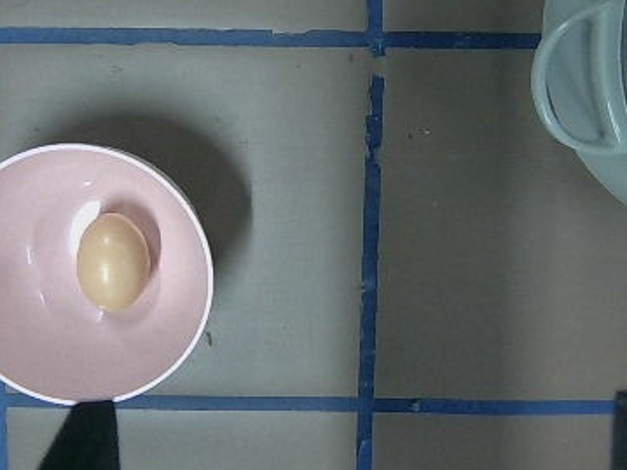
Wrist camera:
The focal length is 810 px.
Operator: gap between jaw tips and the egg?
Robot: Approx. 33.4cm.
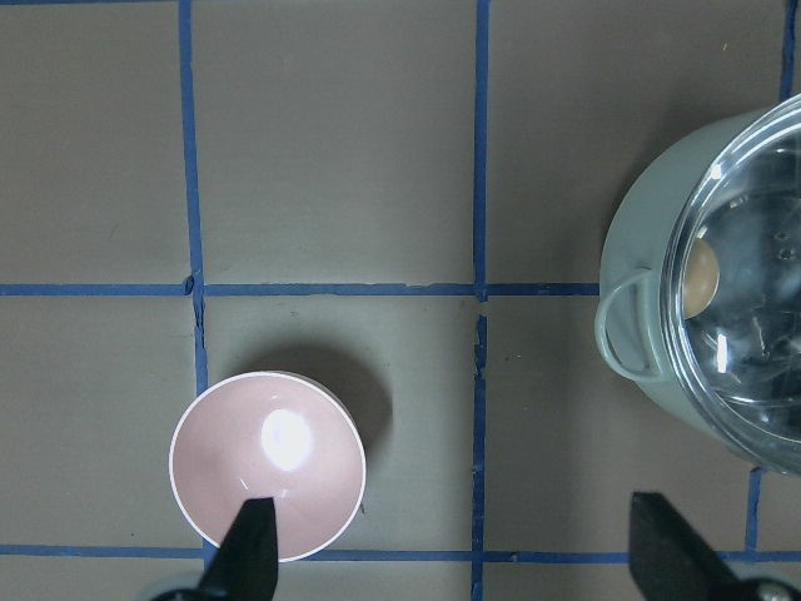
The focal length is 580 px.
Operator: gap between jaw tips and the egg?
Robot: Approx. 32.8cm.
